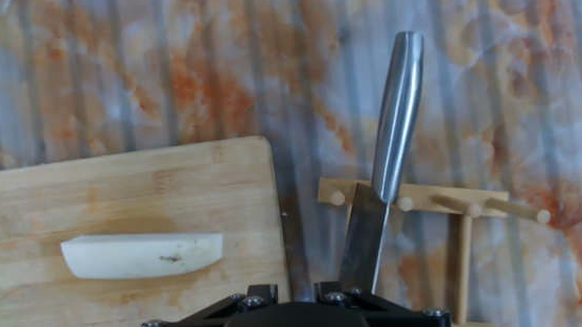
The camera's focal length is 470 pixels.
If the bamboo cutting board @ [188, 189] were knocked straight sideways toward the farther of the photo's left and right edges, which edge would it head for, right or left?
Right.

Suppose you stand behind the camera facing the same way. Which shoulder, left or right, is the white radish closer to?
Left.

